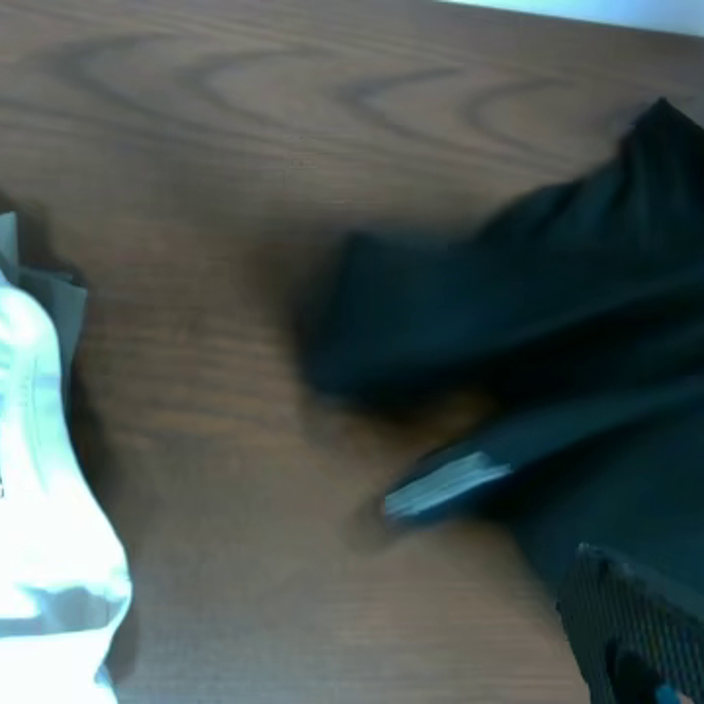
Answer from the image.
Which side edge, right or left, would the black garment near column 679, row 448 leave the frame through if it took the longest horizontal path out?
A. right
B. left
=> B
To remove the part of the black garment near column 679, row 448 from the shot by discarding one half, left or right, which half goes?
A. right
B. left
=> A
